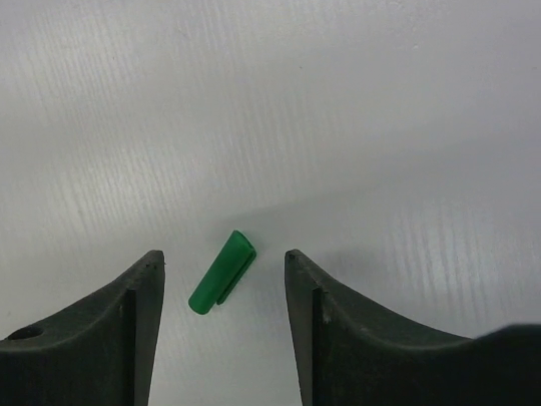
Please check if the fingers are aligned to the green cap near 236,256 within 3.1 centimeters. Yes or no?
yes

